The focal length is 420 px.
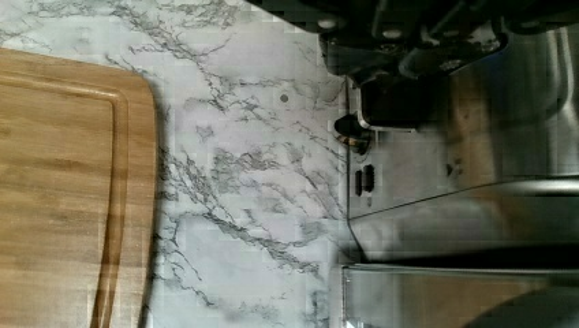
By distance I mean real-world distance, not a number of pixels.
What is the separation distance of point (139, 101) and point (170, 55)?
0.165ft

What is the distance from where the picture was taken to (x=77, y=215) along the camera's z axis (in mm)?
250

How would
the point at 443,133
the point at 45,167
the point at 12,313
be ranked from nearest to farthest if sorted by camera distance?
the point at 443,133, the point at 12,313, the point at 45,167

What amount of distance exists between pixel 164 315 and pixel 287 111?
0.161 metres

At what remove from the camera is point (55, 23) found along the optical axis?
0.293 m

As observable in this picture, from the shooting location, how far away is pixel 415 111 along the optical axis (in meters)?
0.194

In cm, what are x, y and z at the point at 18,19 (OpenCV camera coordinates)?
(-19.0, -9.6, 28.8)

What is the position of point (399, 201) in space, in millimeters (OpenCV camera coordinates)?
(52, 21, 211)

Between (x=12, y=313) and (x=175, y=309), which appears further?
(x=175, y=309)

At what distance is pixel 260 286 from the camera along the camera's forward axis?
28.0 centimetres

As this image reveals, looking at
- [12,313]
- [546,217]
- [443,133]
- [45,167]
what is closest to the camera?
[546,217]

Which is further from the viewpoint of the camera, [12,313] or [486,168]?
[12,313]

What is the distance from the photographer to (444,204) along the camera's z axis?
175 millimetres

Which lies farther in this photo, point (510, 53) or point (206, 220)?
point (206, 220)

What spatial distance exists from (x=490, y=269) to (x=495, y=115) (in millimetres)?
57

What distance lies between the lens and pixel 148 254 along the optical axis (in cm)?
25.4

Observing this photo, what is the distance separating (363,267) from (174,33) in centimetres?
21.2

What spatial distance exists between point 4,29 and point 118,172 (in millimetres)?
132

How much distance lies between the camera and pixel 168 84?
300mm

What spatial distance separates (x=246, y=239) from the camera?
0.936 feet

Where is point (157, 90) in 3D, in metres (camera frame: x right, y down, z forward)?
(-0.097, -0.048, 0.297)

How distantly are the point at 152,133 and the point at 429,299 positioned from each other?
7.51 inches

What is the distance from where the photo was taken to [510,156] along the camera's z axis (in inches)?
5.93
